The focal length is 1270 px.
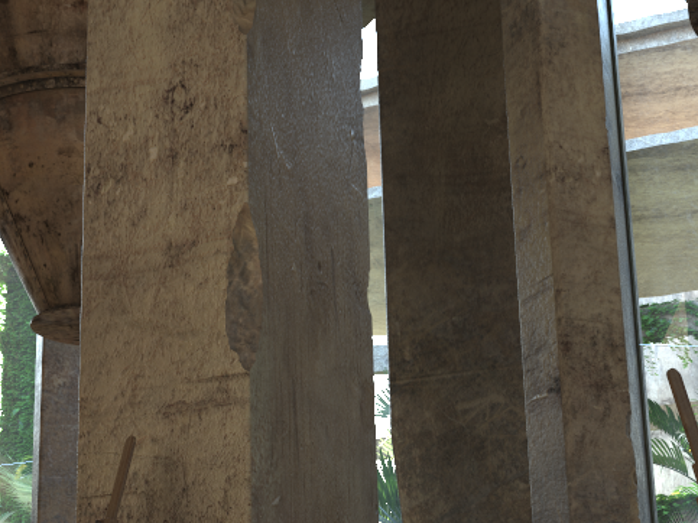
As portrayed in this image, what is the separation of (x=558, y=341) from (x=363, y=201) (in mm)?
968

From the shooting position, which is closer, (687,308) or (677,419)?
(687,308)

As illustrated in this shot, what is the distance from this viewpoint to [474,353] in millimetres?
7456

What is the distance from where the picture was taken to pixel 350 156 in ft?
16.8

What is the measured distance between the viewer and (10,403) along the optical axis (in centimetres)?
4308

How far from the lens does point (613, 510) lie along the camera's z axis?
4901mm

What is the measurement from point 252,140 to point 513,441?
354 cm

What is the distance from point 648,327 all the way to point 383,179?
3607 centimetres

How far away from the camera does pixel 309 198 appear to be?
465cm

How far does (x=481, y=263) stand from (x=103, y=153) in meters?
3.61

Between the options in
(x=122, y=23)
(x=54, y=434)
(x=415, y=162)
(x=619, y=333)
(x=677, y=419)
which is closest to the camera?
(x=122, y=23)

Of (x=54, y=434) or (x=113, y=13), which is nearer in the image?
(x=113, y=13)

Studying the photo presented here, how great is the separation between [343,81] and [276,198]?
973 millimetres

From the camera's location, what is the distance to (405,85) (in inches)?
323

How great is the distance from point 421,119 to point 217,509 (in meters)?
4.62

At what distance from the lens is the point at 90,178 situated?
4.42 m

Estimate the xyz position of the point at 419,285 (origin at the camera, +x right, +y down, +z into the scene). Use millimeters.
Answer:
(431, 149, 7733)

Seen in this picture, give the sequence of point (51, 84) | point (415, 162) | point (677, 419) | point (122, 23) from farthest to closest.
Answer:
point (677, 419)
point (415, 162)
point (51, 84)
point (122, 23)

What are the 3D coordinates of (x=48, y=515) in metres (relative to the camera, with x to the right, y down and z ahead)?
(-2.22, 1.87, 9.28)

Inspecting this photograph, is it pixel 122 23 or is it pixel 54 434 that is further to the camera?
pixel 54 434

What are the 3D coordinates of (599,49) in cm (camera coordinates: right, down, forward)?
(109, -91, 564)

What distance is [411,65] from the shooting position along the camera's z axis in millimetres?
8235

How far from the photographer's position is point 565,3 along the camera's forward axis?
18.5 feet
